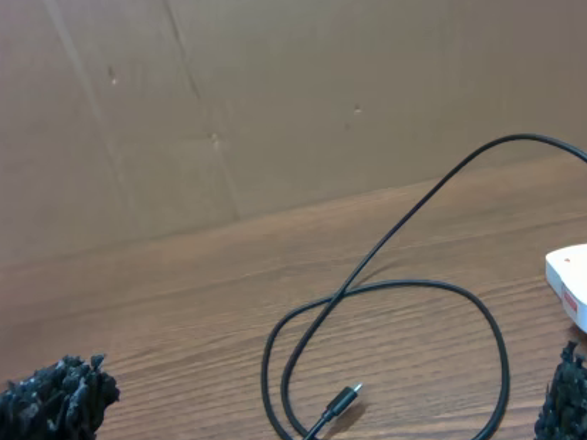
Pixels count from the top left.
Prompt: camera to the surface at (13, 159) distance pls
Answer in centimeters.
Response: 66.2

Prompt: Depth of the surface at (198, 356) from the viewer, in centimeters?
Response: 41.4

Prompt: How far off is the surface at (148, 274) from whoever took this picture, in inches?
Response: 23.1

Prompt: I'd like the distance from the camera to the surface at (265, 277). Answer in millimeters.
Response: 505

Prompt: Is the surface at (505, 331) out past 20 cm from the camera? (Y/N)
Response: Y

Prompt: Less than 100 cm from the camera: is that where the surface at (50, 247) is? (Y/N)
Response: Y

